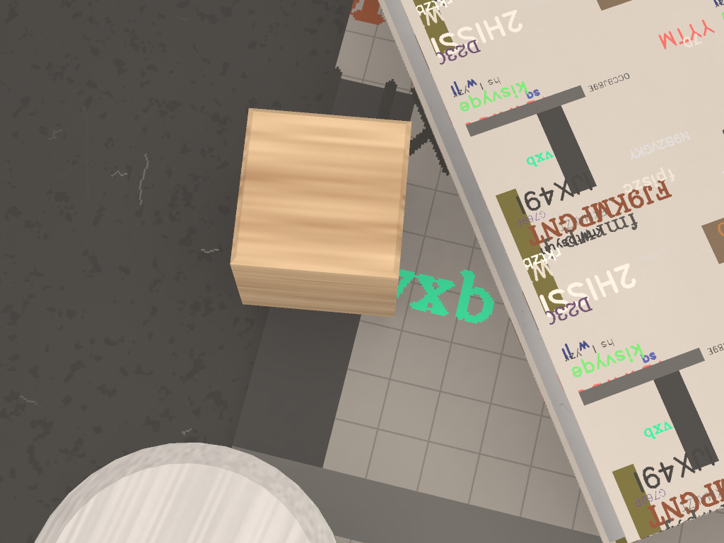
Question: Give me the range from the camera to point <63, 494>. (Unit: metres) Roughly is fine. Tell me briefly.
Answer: About 0.35 m.

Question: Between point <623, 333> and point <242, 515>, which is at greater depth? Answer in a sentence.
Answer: Point <623, 333> is farther.

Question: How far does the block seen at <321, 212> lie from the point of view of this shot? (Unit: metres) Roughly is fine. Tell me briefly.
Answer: 0.33 m or so.

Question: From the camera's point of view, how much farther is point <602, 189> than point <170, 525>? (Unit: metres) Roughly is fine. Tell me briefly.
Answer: Around 0.13 m, I think.

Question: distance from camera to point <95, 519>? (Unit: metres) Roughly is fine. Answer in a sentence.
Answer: It's roughly 0.21 m from the lens.

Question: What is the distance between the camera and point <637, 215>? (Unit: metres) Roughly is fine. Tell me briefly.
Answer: Maybe 0.34 m.

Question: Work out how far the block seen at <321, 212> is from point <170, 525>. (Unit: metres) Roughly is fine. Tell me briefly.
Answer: Straight line: 0.13 m.

